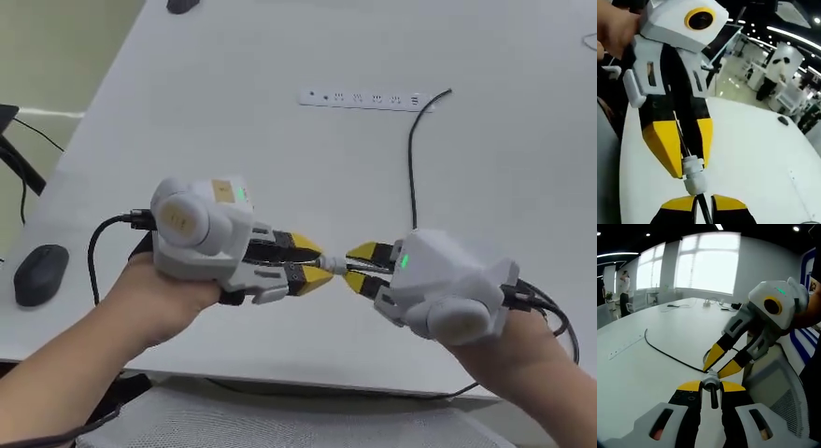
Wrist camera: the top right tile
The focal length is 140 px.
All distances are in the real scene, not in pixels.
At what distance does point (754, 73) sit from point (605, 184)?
4.41m

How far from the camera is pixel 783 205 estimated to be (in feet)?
1.07

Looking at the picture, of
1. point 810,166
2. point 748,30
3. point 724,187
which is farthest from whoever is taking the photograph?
point 748,30

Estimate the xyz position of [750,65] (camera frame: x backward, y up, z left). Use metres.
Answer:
(-4.330, 1.588, -1.399)

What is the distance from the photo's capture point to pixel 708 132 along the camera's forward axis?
0.13 metres

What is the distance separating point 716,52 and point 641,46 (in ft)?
1.76

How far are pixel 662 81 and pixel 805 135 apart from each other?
123.5 cm

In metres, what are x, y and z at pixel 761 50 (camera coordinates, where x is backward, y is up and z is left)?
(-5.216, 2.613, -2.225)

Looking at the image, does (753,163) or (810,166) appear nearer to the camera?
(753,163)

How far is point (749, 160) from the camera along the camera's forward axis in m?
0.44

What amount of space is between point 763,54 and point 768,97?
2.66 meters

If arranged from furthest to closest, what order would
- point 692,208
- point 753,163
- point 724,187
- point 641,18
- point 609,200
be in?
point 753,163, point 724,187, point 609,200, point 641,18, point 692,208

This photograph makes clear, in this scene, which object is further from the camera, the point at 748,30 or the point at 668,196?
the point at 748,30

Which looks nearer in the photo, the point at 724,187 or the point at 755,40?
the point at 724,187

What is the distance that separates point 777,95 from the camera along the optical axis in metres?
2.94

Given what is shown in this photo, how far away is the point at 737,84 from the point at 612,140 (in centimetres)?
400.9

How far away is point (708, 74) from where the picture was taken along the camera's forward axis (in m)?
0.79

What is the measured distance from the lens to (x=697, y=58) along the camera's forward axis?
0.530 ft

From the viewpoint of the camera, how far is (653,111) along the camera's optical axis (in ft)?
0.32

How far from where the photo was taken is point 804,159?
62.8 cm

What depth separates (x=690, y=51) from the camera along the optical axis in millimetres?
154

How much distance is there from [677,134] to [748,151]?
1.406 feet

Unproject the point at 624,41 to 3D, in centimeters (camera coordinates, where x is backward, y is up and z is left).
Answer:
(-11.7, 8.0, 8.8)
